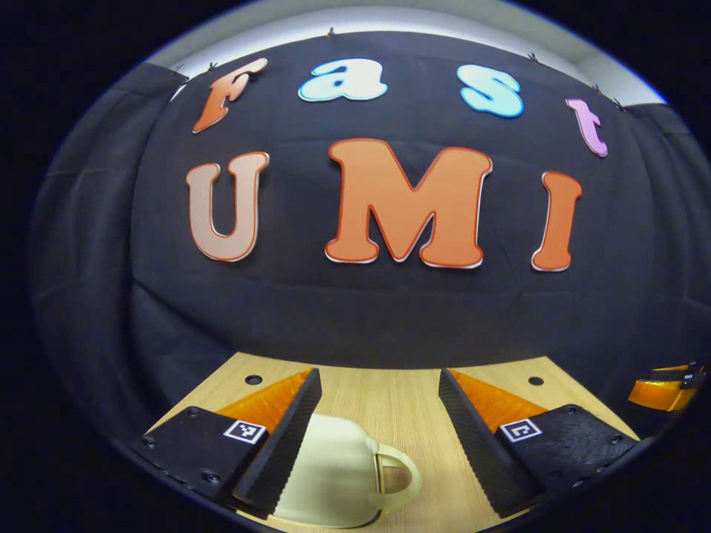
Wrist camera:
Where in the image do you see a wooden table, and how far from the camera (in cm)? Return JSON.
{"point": [387, 392], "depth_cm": 60.4}
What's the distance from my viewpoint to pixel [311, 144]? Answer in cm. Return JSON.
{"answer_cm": 45.0}
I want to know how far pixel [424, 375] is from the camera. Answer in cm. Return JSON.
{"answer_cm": 67.8}
